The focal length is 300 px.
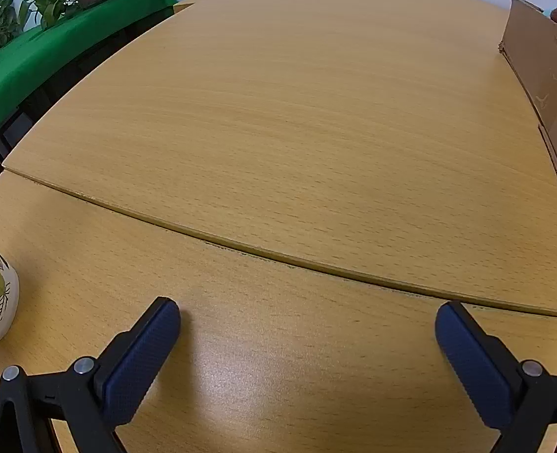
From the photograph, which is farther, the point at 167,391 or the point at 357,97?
the point at 357,97

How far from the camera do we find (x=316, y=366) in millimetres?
101

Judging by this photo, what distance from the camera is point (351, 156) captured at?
0.153 m

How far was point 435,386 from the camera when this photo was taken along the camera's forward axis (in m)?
0.091

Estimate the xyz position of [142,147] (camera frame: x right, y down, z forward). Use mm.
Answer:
(-85, -47, 169)

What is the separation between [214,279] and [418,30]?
13.42 inches

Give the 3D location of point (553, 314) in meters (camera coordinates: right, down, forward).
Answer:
(0.129, 0.045, 0.096)

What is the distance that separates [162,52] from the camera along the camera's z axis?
0.842 ft

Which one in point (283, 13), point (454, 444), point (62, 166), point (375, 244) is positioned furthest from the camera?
point (283, 13)

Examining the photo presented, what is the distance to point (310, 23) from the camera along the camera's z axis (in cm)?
27.5

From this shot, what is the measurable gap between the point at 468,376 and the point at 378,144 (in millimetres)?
125

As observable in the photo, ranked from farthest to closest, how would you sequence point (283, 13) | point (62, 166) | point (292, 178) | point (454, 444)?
point (283, 13) > point (62, 166) > point (292, 178) > point (454, 444)

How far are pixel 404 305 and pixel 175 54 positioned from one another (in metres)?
0.284

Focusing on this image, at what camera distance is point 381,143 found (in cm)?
15.8

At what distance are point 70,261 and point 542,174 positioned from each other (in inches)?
11.25

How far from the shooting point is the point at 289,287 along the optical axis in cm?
11.9

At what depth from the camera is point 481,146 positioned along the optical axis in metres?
0.154

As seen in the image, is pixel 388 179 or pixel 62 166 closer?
pixel 388 179

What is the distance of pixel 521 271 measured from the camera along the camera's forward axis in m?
0.108

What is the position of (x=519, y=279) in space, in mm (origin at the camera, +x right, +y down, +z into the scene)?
(109, 26, 106)

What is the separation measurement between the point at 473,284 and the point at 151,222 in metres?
0.151

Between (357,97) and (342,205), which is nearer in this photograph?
(342,205)

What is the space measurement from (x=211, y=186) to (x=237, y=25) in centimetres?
24.5
